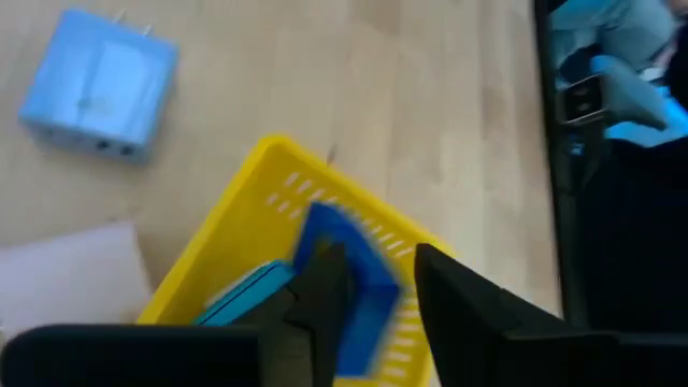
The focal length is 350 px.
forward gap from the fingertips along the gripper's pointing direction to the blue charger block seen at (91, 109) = 0.050 metres.
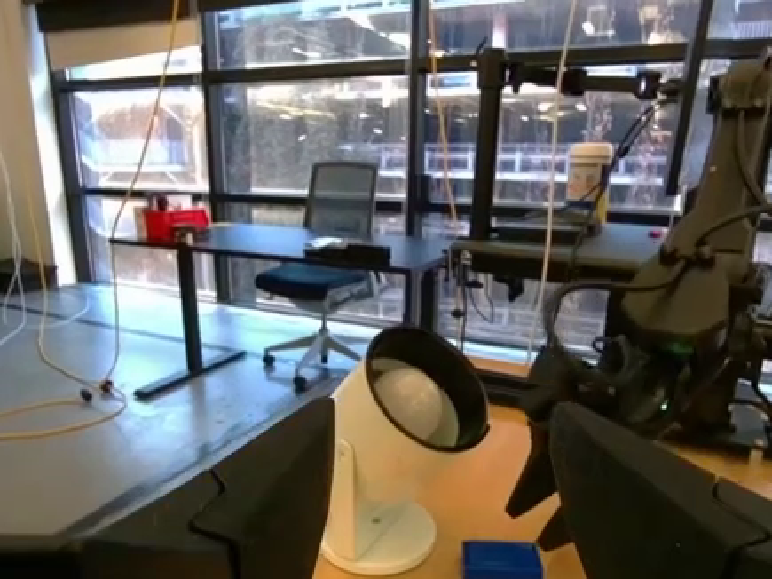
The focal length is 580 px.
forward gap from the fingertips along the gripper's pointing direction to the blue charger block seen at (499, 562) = 0.269 metres.
